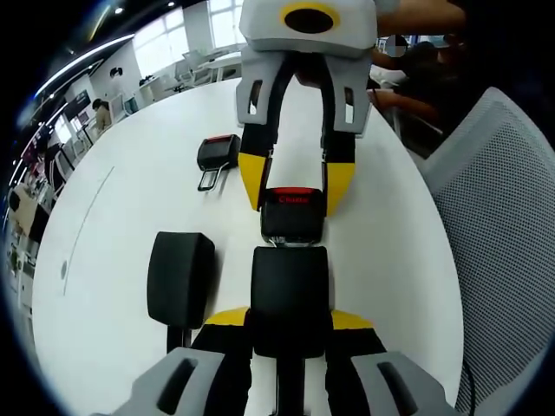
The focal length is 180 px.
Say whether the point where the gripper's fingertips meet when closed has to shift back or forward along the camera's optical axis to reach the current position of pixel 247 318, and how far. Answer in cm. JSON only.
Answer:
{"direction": "back", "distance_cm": 2.5}

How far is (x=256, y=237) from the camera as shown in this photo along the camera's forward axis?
0.162 m

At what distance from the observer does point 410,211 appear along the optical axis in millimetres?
169

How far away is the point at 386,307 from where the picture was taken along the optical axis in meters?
0.124

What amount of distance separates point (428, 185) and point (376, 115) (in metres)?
0.179

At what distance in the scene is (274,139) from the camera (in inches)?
5.12

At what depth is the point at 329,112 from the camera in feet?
0.376

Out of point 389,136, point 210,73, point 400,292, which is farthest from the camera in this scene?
point 210,73

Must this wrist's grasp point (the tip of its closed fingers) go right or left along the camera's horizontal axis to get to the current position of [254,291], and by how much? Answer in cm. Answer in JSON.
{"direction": "left", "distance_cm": 2.3}

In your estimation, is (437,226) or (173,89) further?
(173,89)

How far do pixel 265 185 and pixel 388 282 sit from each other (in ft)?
0.440

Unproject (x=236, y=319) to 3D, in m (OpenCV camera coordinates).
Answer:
(-0.028, 0.054, 0.089)

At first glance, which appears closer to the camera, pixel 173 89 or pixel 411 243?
pixel 411 243

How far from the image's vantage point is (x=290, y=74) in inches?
4.34

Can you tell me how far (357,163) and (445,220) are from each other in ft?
0.458

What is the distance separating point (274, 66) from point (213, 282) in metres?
0.177

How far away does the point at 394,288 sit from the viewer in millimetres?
131

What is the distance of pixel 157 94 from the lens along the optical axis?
91.07 inches

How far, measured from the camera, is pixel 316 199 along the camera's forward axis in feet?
0.472

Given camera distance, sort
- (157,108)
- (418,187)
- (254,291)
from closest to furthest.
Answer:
1. (254,291)
2. (418,187)
3. (157,108)

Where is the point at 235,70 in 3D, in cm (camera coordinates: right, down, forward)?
(-61.7, -183.0, 158.7)

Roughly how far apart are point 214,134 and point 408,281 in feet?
1.061

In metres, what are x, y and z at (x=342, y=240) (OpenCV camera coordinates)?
(0.050, 0.016, 0.157)

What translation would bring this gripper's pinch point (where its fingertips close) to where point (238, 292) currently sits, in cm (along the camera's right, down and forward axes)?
(-4.2, -0.2, 2.1)

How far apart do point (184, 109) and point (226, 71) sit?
1.871 metres

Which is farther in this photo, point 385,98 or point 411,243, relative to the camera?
point 385,98

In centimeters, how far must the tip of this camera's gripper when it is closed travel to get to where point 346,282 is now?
5.1
